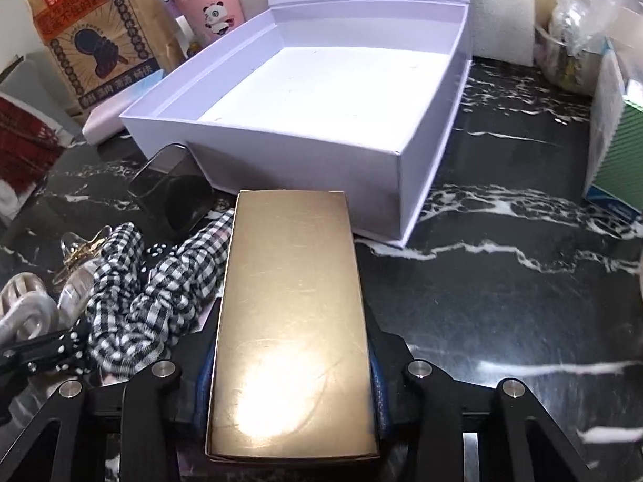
Before the grasp: does the gold box fit within a 0.02 m grip aperture?
Answer: No.
